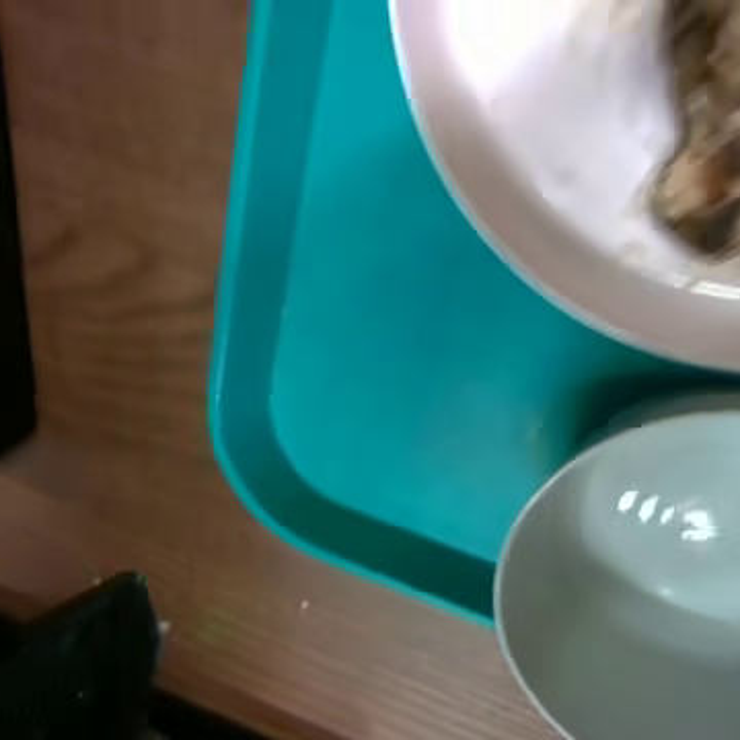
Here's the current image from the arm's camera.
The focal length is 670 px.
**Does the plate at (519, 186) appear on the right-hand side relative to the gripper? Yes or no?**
Yes

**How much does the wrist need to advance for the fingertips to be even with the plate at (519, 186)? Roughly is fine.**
Around 4 inches forward.

